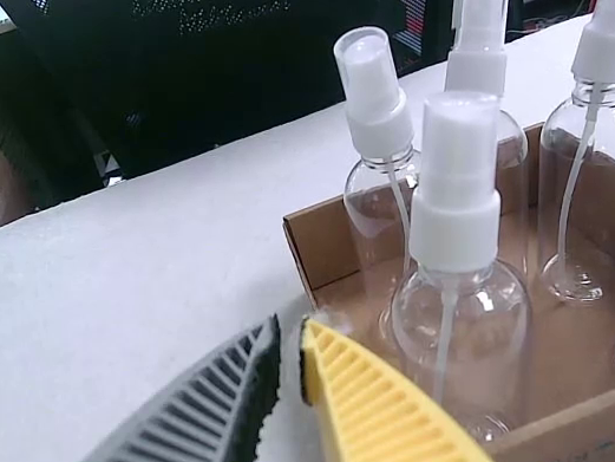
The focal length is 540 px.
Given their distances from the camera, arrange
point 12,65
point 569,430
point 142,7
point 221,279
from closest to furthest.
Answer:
1. point 569,430
2. point 221,279
3. point 142,7
4. point 12,65

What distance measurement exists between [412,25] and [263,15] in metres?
0.160

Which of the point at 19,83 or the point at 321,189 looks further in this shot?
the point at 19,83

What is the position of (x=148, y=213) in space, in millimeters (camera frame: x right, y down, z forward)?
(-103, -11, 346)

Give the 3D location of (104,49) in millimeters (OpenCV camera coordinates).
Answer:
(-167, -149, 438)

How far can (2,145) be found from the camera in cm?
75.2

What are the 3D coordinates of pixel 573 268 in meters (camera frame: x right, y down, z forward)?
(0.122, 0.017, 0.245)

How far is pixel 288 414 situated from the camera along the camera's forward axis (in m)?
0.230

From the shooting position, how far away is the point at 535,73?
38.1 centimetres

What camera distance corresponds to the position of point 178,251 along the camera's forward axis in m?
0.315

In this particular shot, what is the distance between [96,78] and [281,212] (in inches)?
9.33

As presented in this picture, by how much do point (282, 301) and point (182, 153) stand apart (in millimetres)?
294

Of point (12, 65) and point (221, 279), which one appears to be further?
point (12, 65)

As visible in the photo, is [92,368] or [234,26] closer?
[92,368]

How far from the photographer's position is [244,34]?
47.3cm

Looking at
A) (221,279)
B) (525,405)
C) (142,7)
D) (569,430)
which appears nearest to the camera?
(569,430)

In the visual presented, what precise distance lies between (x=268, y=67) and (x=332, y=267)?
297mm

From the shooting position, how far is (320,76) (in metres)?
0.525

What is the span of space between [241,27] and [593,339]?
0.376m

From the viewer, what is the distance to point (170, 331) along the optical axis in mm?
274

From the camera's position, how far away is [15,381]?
0.272 m

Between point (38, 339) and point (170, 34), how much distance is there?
277 mm

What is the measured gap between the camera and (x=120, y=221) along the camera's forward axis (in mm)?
345
